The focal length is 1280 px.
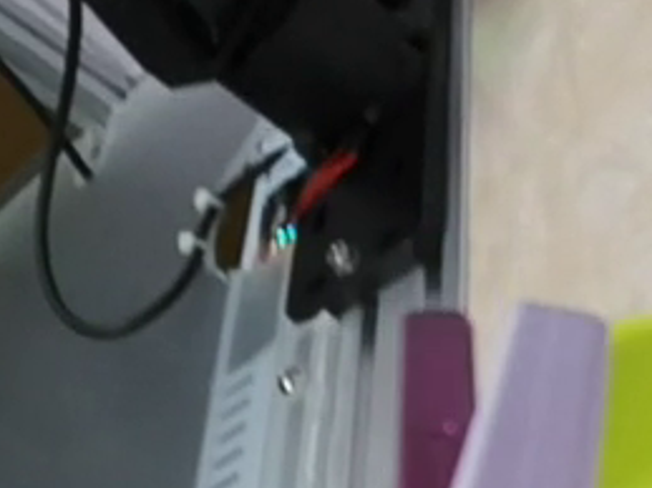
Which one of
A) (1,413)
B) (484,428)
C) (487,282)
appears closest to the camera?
(484,428)

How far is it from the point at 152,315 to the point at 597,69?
23.8 cm

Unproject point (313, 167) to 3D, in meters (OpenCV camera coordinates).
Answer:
(-0.005, -0.030, 0.503)

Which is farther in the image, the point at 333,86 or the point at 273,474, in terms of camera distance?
the point at 333,86

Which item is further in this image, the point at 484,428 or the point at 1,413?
the point at 1,413

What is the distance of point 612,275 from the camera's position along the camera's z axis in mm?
348

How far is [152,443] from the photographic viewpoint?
505 mm

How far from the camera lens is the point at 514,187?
1.350 ft

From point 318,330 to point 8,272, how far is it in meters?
0.381

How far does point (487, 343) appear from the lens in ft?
1.236

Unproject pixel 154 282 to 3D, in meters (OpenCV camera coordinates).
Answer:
(-0.079, 0.018, 0.591)

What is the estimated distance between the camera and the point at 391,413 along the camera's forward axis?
0.392m

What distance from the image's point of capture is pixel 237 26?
0.446 m

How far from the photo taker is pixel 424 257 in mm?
422

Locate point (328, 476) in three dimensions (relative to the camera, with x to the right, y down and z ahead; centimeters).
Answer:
(0.0, 7.3, 39.8)

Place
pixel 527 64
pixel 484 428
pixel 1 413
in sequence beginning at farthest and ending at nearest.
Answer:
pixel 1 413 > pixel 527 64 > pixel 484 428

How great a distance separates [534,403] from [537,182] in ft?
0.951

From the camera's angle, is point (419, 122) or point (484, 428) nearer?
point (484, 428)

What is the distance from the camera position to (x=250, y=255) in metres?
0.530

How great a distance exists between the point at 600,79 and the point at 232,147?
238 millimetres

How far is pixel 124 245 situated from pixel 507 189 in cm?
28.5

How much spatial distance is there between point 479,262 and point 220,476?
12.4 centimetres

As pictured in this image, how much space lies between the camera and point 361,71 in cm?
47.0
